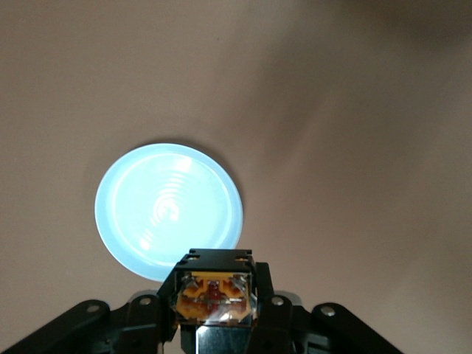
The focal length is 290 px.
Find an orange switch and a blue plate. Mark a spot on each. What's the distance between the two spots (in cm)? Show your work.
Orange switch: pixel (213, 296), depth: about 12.4 cm
Blue plate: pixel (169, 210), depth: about 37.0 cm
Gap in the image plane: about 7.8 cm
Depth gap = 37.0 - 12.4 = 24.6 cm
Total distance = sqrt(gap in the image plane^2 + depth gap^2) = sqrt(7.8^2 + 24.6^2) = 25.8 cm
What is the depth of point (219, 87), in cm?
34.4
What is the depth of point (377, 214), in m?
0.383
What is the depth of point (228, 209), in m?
0.369
